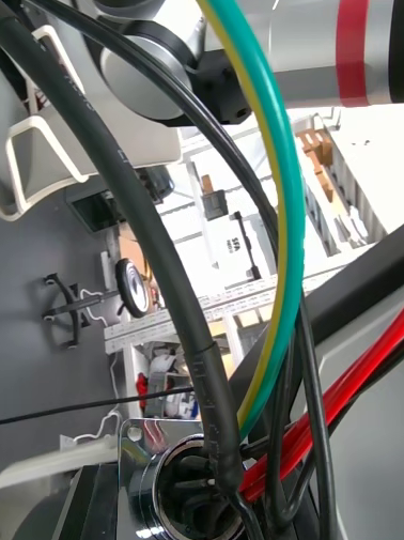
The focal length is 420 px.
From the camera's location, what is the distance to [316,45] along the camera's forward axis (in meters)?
0.310

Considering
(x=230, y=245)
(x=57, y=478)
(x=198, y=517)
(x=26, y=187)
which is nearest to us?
(x=198, y=517)

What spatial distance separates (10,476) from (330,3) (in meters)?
0.392

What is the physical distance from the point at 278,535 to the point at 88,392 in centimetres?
205.4

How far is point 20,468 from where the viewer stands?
27.1 centimetres

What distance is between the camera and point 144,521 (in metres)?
0.089

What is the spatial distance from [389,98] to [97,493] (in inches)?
13.12

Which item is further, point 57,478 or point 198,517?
point 57,478

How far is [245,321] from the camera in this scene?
93.14 inches

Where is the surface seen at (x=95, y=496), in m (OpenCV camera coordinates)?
(-0.024, 0.051, 0.091)

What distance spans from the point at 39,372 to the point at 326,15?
1652mm

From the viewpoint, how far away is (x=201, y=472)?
95 mm

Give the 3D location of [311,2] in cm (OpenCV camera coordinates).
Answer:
(7.9, -19.3, 30.9)

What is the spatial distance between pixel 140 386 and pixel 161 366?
0.160 meters

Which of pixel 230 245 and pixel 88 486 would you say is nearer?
pixel 88 486

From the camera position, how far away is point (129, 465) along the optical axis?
9.7 cm

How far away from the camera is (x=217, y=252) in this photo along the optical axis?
9.066 feet

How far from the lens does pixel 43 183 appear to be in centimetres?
110.0

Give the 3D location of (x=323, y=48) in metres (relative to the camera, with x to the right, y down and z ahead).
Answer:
(0.088, -0.160, 0.309)

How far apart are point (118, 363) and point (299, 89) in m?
2.150

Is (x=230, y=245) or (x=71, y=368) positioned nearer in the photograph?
(x=71, y=368)

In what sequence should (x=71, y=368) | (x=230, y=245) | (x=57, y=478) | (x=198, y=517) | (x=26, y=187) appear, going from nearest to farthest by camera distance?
(x=198, y=517) → (x=57, y=478) → (x=26, y=187) → (x=71, y=368) → (x=230, y=245)

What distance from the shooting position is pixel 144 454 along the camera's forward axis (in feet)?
0.324
